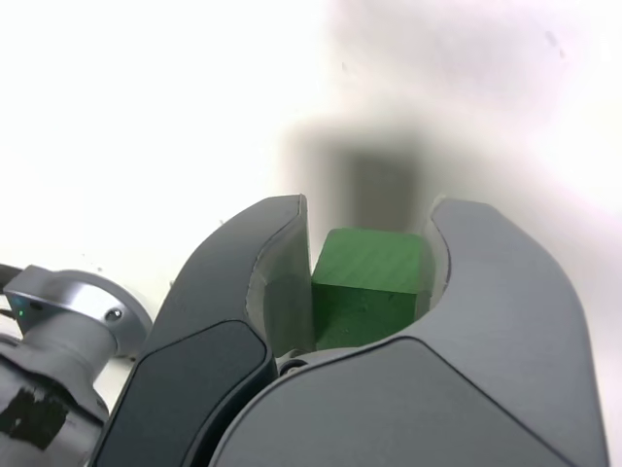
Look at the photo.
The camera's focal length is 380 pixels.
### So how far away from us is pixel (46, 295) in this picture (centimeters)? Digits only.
30.5

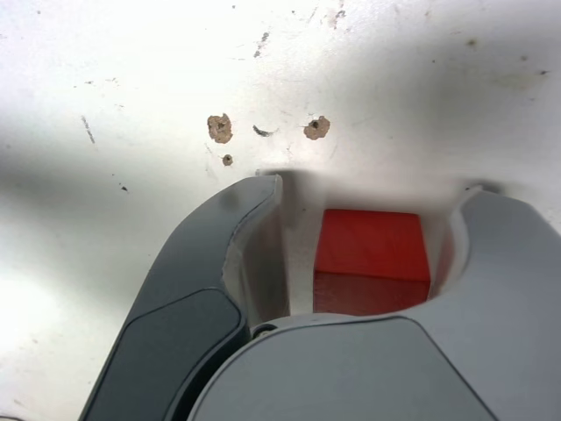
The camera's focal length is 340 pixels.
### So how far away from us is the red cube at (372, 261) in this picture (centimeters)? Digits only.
12.1

